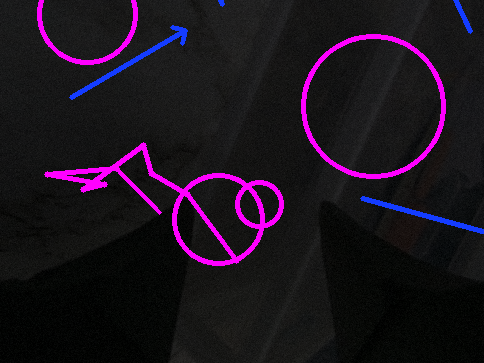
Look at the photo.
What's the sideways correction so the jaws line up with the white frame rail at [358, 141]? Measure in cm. 4.4 centimeters right
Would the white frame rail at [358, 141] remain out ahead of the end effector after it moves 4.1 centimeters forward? no
